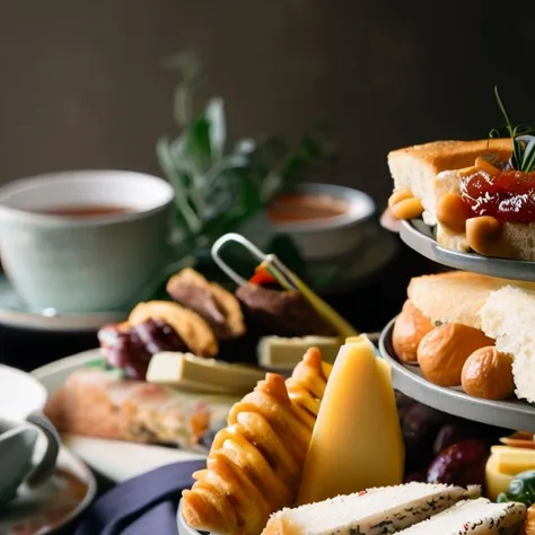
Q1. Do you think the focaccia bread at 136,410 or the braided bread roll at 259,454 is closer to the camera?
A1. the braided bread roll

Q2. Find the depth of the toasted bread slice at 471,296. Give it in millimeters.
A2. approx. 663 mm

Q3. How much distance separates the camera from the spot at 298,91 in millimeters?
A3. approx. 1264 mm

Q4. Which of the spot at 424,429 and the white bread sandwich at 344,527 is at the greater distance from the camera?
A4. the spot at 424,429

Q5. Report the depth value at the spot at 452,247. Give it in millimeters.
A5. approx. 624 mm

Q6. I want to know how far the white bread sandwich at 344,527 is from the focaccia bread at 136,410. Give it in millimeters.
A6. approx. 285 mm

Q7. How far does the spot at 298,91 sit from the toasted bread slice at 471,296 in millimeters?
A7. approx. 631 mm

